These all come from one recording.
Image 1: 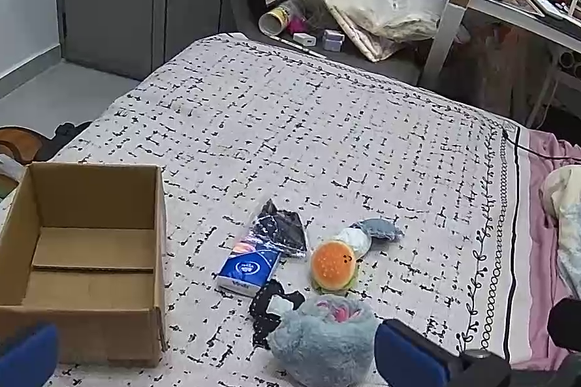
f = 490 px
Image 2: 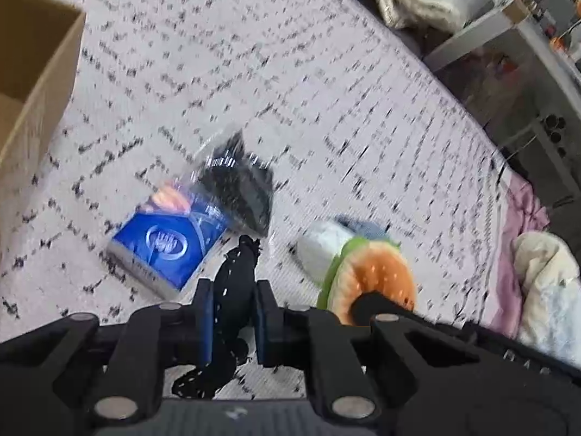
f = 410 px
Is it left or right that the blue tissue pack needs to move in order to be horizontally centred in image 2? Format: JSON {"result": "right"}
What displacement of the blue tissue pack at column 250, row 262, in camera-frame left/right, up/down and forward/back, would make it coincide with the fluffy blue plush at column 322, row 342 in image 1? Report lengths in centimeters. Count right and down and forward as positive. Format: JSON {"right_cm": 5.3, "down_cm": 5.4, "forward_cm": -12.3}
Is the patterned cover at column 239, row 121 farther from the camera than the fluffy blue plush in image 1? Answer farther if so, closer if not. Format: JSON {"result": "farther"}
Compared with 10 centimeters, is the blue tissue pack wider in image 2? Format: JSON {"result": false}
